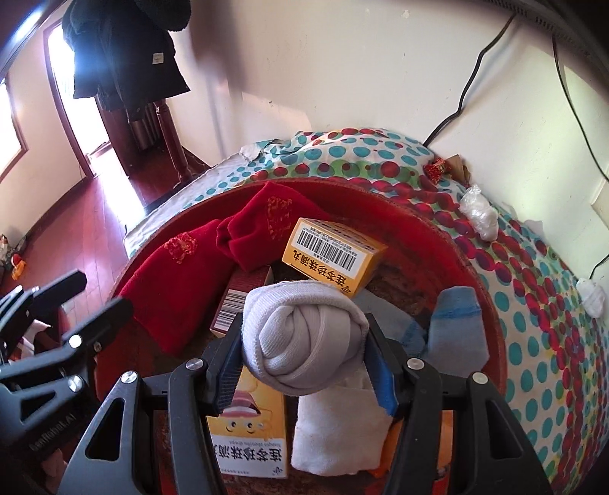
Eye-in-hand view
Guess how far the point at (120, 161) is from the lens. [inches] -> 58in
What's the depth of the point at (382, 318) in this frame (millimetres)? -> 150mm
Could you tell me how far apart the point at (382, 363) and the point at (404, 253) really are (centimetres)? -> 17cm
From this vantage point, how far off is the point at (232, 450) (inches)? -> 4in
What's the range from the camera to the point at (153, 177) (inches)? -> 58in
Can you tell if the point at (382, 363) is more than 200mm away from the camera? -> nope
